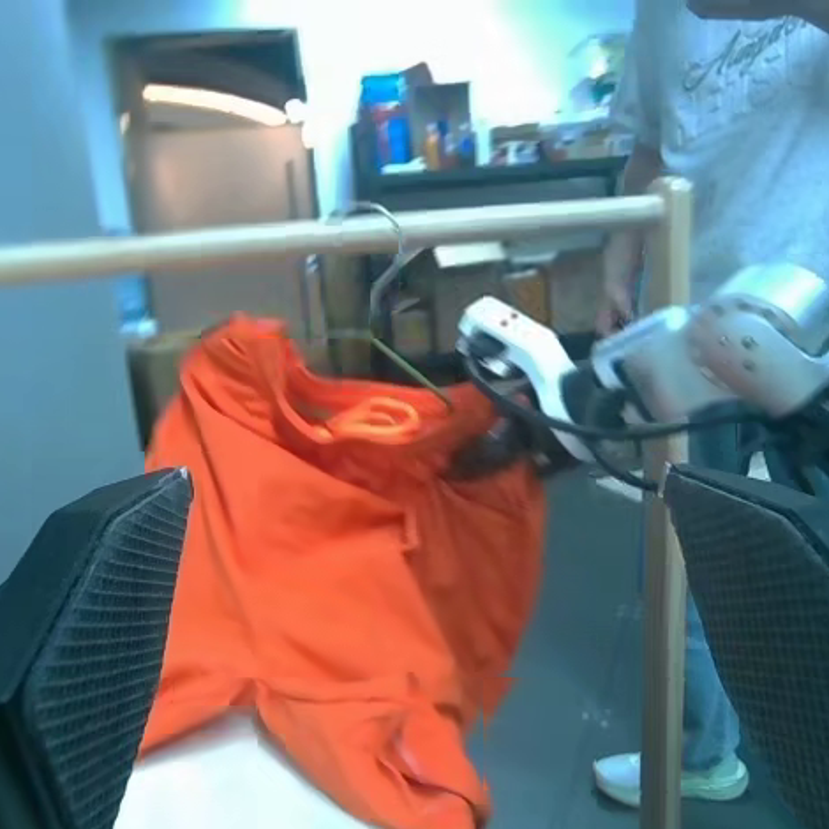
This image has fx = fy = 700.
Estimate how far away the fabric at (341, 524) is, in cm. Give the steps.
Physical size ≈ 24.7 cm
Opposite edges: (291, 756), (372, 383)
Apparent size = sqrt((372 - 291)^2 + (756 - 383)^2) = 382 px
Distance from the camera = focal length * physical size / apparent size = 700 * 24.7 / 382 = 45.3 cm
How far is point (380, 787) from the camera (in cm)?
36.9
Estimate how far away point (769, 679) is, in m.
0.077
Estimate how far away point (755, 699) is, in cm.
8.0
